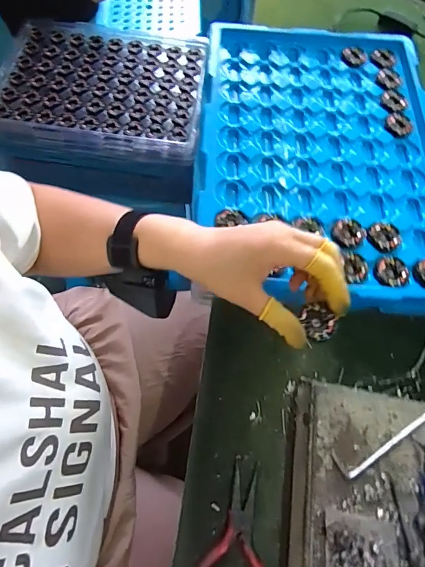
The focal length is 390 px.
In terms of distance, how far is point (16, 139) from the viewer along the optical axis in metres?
0.629

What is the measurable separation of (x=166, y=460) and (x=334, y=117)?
1.763 feet

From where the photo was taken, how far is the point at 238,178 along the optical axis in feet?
1.398

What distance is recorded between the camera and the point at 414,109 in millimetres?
474

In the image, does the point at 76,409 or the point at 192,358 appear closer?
the point at 76,409

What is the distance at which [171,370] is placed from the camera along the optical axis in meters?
0.581

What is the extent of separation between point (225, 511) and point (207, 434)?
58 mm

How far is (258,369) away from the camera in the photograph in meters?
0.405

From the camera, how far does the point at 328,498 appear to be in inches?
13.00

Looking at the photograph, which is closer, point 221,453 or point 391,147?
point 221,453

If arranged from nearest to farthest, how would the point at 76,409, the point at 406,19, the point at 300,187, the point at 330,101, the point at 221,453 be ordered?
the point at 76,409 → the point at 221,453 → the point at 300,187 → the point at 330,101 → the point at 406,19

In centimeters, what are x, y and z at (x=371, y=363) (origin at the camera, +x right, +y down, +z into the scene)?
(15.3, 7.3, 41.8)

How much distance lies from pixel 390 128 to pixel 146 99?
1.304 ft

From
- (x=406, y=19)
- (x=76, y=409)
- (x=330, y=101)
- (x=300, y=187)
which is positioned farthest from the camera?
(x=406, y=19)

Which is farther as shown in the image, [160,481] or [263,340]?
[160,481]

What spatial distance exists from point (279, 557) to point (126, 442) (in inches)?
8.40

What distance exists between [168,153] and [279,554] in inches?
20.49

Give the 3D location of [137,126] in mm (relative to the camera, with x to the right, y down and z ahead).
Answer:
(-129, -269, 625)

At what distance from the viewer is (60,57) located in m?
0.662

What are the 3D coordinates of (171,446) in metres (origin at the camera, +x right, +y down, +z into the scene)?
(-0.066, 0.236, 0.634)

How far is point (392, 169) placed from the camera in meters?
0.445

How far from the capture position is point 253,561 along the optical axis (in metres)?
0.349

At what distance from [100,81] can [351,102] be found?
17.11 inches
